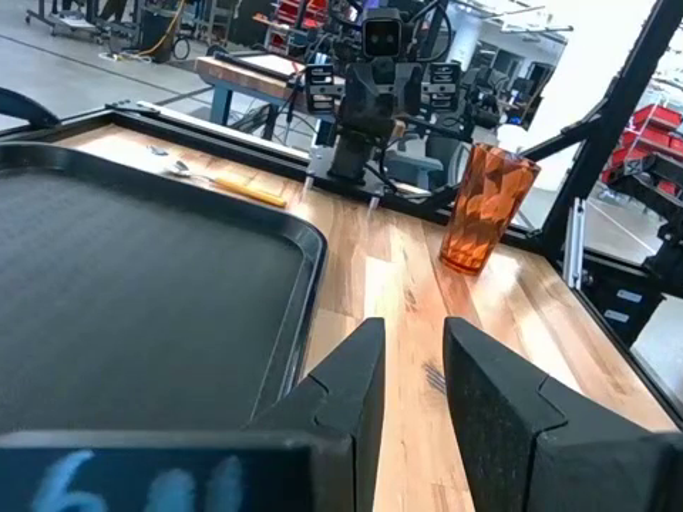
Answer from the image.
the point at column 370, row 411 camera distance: 7 centimetres.
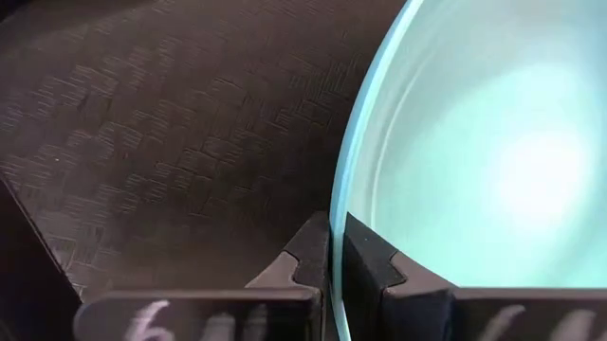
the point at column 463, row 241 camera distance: 14 centimetres.
